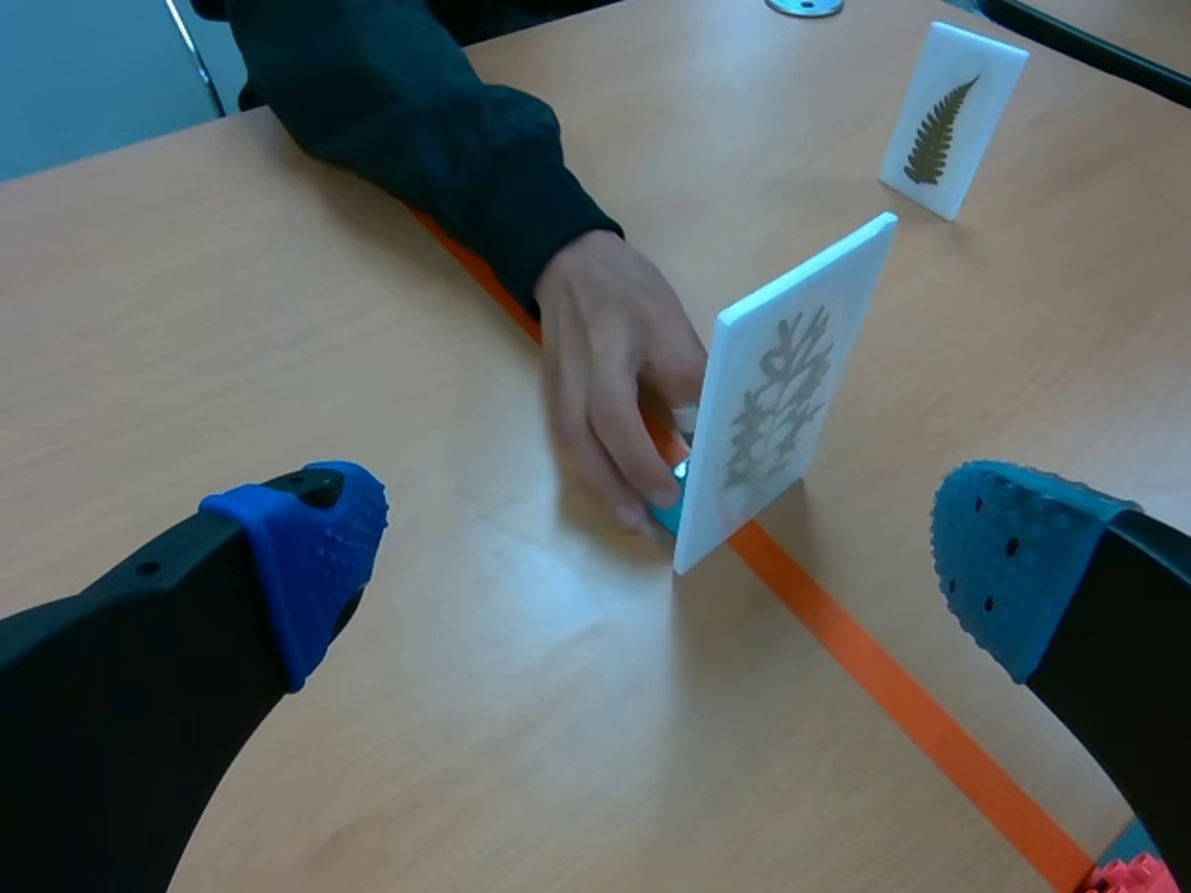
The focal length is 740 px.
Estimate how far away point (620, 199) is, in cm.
48.8
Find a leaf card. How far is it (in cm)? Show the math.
Pixel: (964, 75)
Edges: (905, 102), (991, 137)
Size in the image = √((991 - 905)² + (137 - 102)²) = 93 px
Physical size ≈ 6.1 cm
Depth = focal length × physical size / size in the image = 740 × 6.1 / 93 = 48.5 cm
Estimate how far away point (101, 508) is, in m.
0.35
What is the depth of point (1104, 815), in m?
0.28
